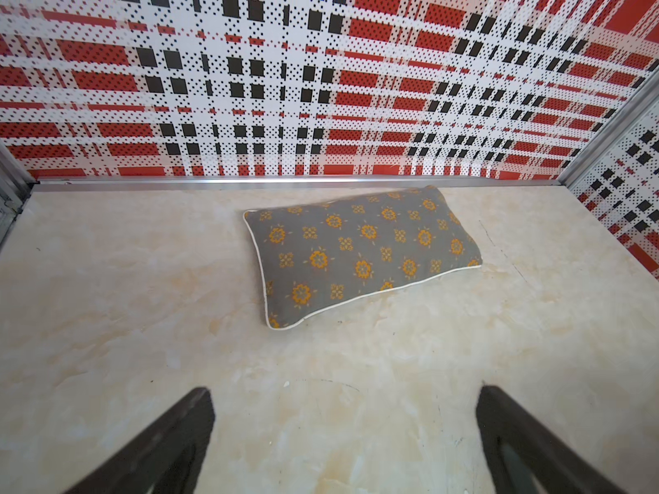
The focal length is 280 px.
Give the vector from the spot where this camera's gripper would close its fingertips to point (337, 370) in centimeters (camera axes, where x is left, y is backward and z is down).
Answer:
(-0.6, -25.0, 9.3)

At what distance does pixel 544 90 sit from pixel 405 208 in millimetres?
425

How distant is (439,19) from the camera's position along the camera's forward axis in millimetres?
417

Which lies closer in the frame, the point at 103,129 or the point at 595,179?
the point at 103,129

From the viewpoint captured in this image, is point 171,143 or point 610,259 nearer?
point 171,143

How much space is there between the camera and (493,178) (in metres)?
0.716

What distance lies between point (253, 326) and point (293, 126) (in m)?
0.333

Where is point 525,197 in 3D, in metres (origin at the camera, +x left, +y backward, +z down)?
(-0.478, -0.650, -0.113)

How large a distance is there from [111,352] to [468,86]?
2.218ft

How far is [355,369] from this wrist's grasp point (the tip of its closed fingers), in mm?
272

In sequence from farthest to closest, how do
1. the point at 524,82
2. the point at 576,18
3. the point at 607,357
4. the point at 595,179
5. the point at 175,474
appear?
the point at 595,179, the point at 524,82, the point at 576,18, the point at 607,357, the point at 175,474

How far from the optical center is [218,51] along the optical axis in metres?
0.388

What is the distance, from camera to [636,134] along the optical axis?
0.622 m

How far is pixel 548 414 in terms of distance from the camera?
0.353 m

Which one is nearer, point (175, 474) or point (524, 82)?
point (175, 474)

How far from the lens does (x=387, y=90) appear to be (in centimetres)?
49.2

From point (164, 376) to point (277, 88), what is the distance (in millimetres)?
403

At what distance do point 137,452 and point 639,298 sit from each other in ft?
2.600

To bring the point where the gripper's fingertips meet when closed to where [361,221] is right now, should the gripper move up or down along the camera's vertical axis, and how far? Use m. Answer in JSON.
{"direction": "up", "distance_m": 0.085}

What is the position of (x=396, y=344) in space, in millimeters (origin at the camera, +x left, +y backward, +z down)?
(-93, -377, 125)

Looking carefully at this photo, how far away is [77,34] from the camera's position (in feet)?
1.123

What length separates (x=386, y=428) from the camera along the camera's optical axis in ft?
1.039

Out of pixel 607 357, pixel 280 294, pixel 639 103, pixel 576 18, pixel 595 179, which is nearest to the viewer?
pixel 280 294

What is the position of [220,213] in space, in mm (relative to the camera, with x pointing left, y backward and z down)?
(174, -457, -51)

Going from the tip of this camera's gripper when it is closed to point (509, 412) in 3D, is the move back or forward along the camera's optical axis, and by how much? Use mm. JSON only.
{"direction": "back", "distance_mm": 19}

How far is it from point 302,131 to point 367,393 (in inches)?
16.51

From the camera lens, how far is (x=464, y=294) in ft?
1.468
